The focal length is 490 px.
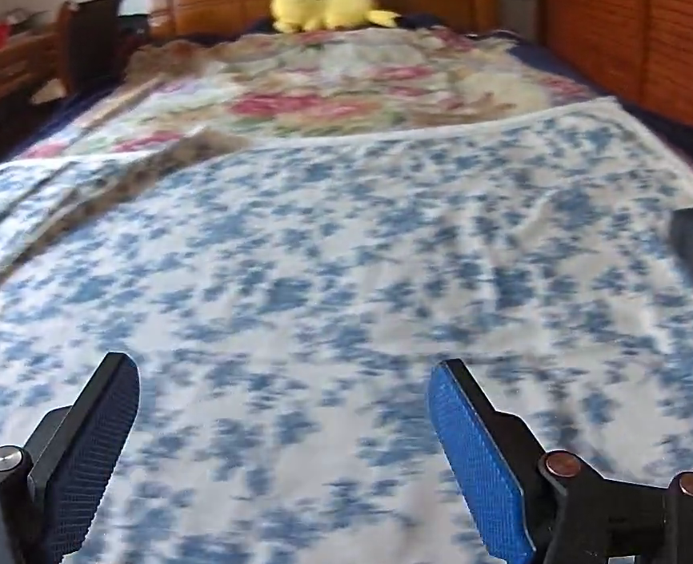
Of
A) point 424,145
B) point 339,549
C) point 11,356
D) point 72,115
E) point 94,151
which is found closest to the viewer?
point 339,549

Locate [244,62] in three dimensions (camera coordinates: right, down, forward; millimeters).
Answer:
(-319, -704, 1455)

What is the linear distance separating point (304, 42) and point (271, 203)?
111.1 cm

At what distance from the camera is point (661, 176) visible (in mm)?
561

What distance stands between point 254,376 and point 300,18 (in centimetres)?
153.9

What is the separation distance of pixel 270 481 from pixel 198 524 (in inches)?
2.26

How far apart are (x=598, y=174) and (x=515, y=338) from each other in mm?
351

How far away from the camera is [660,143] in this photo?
61.3 cm

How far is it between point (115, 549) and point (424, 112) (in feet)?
2.93

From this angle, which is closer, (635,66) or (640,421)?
(640,421)

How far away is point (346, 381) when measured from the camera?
39.7 cm

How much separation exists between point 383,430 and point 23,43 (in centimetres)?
200.8

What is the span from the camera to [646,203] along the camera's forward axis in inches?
21.15

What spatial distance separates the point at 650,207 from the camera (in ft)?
1.73

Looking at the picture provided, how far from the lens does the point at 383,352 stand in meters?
0.42

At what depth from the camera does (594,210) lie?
0.56 m

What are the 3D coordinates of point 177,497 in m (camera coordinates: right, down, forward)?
(-0.111, 0.150, 0.302)

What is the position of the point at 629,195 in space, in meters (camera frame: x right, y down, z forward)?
(0.373, -0.102, 0.561)

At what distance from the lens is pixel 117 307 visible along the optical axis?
0.48 meters

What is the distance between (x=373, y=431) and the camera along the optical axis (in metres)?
0.35

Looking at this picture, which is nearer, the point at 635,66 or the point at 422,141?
the point at 422,141

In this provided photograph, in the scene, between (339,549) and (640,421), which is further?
(640,421)

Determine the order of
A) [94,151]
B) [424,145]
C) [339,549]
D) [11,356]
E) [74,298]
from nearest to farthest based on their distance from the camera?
[339,549], [11,356], [74,298], [424,145], [94,151]
